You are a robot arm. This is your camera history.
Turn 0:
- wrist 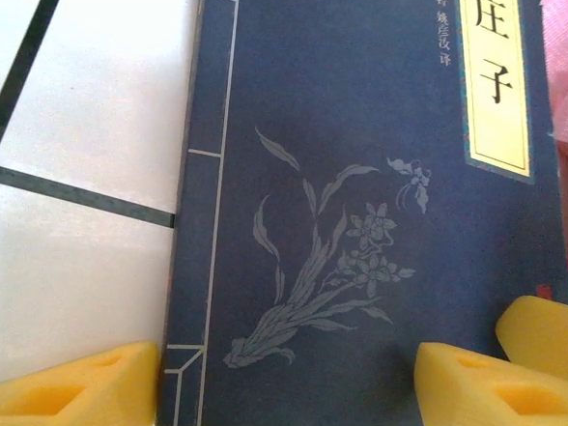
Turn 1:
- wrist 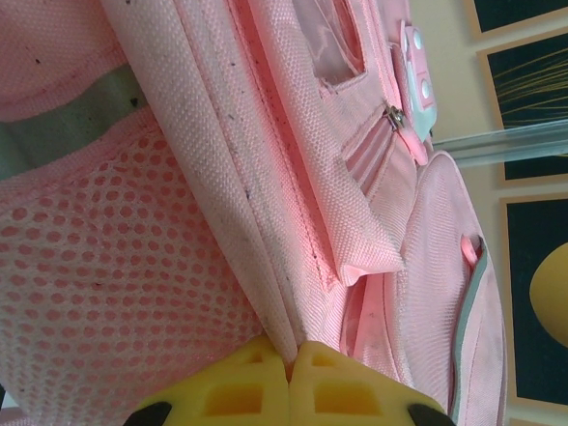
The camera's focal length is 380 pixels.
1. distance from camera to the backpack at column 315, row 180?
9.4 centimetres.
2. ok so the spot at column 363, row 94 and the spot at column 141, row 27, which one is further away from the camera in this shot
The spot at column 363, row 94.
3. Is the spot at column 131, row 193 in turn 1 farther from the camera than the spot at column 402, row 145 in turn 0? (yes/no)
No.
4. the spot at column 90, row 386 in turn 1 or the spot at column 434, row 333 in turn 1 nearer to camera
The spot at column 90, row 386 in turn 1.
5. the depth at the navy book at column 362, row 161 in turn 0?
11.4 centimetres.
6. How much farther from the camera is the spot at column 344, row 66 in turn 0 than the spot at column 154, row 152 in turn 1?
3.7 centimetres.
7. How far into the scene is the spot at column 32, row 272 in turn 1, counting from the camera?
7.4 centimetres.
